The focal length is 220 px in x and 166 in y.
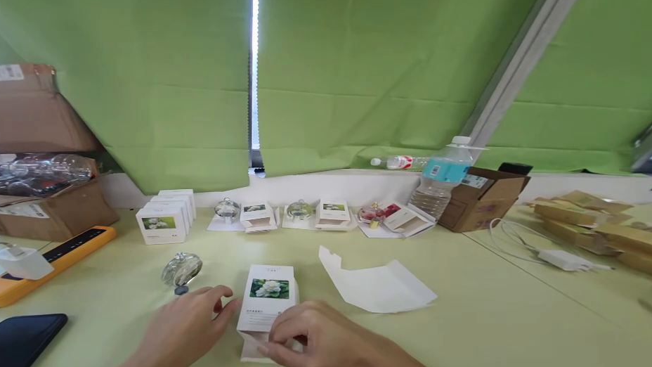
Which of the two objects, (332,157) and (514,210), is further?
(514,210)

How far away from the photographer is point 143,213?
370 mm

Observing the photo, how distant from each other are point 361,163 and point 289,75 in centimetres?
41.0

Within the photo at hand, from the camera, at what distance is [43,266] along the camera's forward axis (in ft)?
0.854

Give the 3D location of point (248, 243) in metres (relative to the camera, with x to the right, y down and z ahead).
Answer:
(-0.180, 0.185, 0.476)

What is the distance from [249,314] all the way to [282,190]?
412 mm

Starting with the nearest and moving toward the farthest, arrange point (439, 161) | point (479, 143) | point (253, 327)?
point (253, 327) → point (439, 161) → point (479, 143)

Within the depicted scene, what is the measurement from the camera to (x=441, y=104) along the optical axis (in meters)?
0.756

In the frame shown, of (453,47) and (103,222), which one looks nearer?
(103,222)

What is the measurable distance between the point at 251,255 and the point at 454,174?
1.743ft

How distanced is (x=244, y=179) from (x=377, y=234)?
0.403 meters

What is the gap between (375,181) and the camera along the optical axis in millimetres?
718

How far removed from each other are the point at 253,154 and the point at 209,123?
0.178m

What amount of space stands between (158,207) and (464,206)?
0.750 meters

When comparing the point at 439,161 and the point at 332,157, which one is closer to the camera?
the point at 439,161

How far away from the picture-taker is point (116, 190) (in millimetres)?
490

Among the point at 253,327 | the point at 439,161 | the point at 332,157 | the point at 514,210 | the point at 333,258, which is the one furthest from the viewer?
the point at 514,210

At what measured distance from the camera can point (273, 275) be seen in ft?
1.188

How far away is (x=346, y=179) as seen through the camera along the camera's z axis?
682 millimetres

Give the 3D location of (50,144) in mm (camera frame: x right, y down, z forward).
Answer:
(-587, -113, 356)

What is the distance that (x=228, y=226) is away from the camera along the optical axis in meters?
0.515

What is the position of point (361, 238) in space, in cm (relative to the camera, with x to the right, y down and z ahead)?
(8.2, 18.4, 57.8)

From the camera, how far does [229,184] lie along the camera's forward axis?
573 mm
